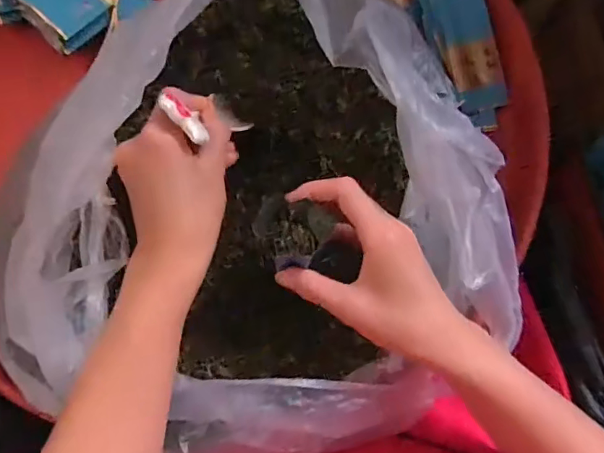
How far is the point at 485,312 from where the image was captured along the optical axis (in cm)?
38.8

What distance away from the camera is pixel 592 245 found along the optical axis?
47.4cm

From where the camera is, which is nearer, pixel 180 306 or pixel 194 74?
pixel 180 306

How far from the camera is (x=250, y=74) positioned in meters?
0.423

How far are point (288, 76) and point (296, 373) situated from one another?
0.797 ft

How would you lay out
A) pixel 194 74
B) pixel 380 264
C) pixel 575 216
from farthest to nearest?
pixel 575 216 > pixel 194 74 > pixel 380 264

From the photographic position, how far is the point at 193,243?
327mm

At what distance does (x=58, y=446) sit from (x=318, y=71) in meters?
0.322

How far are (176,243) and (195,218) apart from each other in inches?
0.81

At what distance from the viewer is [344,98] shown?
417 millimetres

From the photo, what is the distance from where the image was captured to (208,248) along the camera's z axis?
33.3 cm

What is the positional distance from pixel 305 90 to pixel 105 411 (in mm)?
284

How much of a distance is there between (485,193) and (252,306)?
7.72 inches

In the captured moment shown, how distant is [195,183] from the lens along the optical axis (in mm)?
325

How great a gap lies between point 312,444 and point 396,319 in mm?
132

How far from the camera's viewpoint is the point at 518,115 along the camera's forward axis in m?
0.479

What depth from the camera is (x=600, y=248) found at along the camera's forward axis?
47.0 cm

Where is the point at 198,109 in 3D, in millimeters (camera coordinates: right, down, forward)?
(-74, -84, 357)

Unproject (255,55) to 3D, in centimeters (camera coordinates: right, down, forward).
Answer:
(-3.9, -14.5, 41.9)

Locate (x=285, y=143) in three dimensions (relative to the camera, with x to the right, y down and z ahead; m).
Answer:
(-0.015, -0.073, 0.438)

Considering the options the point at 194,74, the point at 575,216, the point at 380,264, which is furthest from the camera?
the point at 575,216

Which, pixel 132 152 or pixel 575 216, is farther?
pixel 575 216
